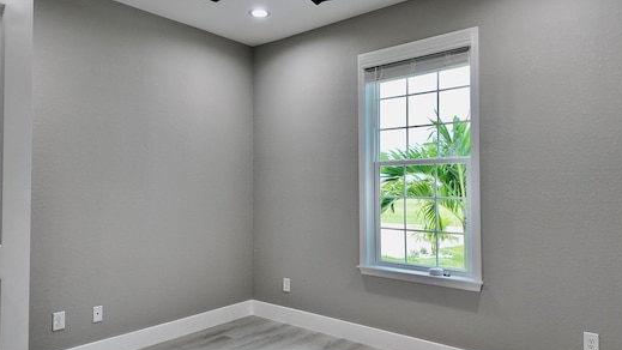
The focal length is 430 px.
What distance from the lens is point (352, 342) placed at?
351 centimetres

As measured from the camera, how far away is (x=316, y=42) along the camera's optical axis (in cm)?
389

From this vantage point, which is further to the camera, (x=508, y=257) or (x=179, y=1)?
(x=179, y=1)

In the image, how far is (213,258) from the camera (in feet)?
13.0

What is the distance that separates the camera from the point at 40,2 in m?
2.89

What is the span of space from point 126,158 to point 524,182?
284 centimetres

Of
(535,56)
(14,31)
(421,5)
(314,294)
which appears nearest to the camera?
(14,31)

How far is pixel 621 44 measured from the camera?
2.44 meters

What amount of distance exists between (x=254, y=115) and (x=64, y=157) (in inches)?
72.1

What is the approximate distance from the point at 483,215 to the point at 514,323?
70 centimetres

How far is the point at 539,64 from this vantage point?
272 centimetres

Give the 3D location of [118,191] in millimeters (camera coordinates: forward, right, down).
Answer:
(3289, -1458, 123)

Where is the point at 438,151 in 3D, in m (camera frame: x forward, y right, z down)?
(3.19, 0.93, -0.17)

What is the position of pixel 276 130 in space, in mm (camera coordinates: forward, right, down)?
(4158, -331, -429)

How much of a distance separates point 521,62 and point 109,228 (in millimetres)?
3093

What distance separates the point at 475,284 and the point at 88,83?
3.04 metres

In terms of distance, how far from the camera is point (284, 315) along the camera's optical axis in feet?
13.2

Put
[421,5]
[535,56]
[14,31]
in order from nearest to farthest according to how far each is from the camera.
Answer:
[14,31], [535,56], [421,5]

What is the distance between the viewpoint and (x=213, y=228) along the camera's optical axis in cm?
396

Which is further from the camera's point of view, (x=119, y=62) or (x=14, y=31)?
(x=119, y=62)

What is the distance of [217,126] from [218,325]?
1.81m

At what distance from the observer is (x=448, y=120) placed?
3.15 m

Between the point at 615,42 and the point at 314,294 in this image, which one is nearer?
the point at 615,42
